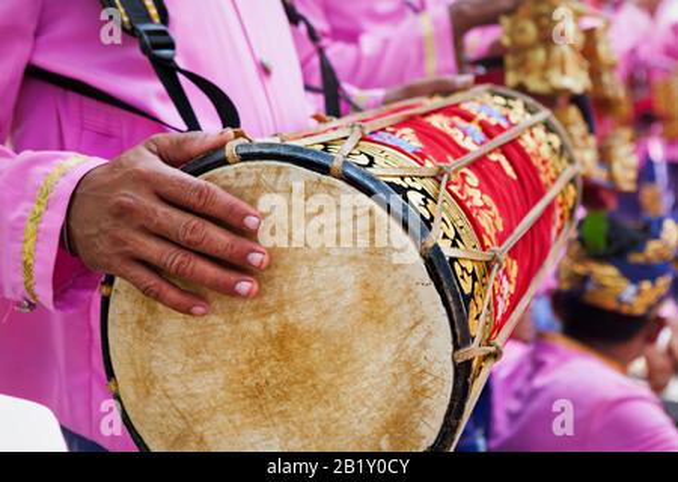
Q: Measured from the camera, is the spot at (273, 94) farther than the drum rim at (366, 189)?
A: yes
Q: How far does the camera sit from the drum head?
A: 117.8 centimeters
Q: Next, the distance between the drum head at (294, 342) and the kendang drum at (356, 280).
A: 7.8 centimeters
Q: Please tell me the depth of the spot at (320, 249) as seen from the camera.
A: 115.2 centimeters
Q: Where along the depth axis is the kendang drum at (356, 280), counting from the camera?
A: 115.1 centimeters
Q: What distance is the spot at (237, 56) from the camera at?
A: 137.2 centimeters
